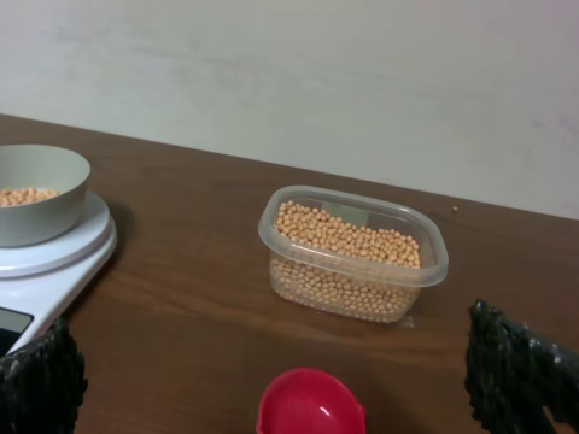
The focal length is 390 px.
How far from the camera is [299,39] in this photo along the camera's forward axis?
21.07 inches

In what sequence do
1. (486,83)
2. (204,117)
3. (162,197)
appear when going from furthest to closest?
(204,117)
(486,83)
(162,197)

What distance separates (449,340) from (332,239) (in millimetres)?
134

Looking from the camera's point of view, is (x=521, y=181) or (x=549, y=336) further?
(x=521, y=181)

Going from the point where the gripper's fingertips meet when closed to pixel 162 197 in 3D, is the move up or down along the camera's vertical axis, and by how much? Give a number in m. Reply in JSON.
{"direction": "up", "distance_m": 0.059}

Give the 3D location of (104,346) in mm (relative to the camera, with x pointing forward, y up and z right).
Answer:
(282, -97, -139)

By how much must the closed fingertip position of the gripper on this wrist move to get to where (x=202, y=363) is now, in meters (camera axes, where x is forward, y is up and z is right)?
(0.191, -0.074, -0.058)

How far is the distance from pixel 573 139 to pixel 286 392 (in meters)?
0.556

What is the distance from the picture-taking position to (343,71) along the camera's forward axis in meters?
0.551

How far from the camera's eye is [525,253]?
20.01 inches

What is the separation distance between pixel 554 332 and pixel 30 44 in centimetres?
77.6

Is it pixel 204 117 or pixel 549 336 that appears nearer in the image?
pixel 549 336

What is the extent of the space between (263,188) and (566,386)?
1.599ft

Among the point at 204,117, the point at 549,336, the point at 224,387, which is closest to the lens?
the point at 224,387

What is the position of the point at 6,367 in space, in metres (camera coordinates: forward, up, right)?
(0.074, -0.030, -0.057)

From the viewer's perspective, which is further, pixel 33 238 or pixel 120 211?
pixel 120 211

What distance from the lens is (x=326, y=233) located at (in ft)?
1.217

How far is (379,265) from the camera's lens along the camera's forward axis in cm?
30.4

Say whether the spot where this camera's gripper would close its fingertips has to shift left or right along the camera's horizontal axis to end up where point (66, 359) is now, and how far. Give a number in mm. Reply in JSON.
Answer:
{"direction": "left", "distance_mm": 49}

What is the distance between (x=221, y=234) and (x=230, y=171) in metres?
0.164

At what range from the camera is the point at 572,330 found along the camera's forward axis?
392 mm

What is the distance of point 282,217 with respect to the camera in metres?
0.364

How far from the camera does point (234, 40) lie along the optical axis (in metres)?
0.544

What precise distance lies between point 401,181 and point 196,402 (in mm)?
466

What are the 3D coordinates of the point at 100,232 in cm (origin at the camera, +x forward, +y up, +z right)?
(34.0, -1.3, -17.0)

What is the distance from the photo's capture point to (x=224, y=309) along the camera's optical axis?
0.336 metres

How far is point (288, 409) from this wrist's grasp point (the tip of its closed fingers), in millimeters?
179
